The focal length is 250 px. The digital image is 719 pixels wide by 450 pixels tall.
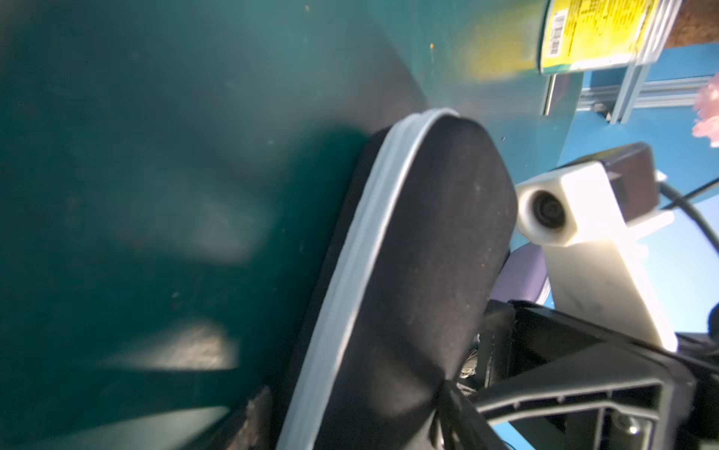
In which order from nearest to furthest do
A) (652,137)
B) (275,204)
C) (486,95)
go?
(275,204) < (486,95) < (652,137)

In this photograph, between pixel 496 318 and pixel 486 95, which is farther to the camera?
pixel 486 95

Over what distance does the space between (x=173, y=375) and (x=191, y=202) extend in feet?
0.146

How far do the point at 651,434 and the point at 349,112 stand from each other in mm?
161

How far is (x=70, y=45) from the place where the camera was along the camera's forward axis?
4.2cm

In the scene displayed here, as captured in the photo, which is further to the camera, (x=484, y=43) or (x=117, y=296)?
(x=484, y=43)

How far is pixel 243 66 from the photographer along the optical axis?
61 millimetres

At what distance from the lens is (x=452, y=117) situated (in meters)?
0.079

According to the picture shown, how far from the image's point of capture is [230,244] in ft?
0.229

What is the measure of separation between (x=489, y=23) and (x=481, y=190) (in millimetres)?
128

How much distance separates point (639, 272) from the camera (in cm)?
10.0

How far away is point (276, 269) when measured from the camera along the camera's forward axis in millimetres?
83

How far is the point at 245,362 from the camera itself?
8.4 centimetres

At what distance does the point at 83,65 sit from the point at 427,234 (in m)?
0.080

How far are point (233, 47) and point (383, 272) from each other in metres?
0.064

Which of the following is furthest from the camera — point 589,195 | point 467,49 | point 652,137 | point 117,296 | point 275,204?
point 652,137

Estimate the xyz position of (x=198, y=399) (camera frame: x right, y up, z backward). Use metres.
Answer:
(-0.047, -0.045, -0.075)

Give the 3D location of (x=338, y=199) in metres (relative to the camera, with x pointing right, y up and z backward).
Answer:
(-0.007, 0.013, -0.095)

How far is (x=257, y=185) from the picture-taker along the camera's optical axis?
2.79 inches

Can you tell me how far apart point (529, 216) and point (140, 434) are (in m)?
0.158

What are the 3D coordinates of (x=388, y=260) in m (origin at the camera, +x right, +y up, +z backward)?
(0.010, -0.006, -0.073)

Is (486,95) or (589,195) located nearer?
(589,195)

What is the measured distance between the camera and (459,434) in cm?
7.2
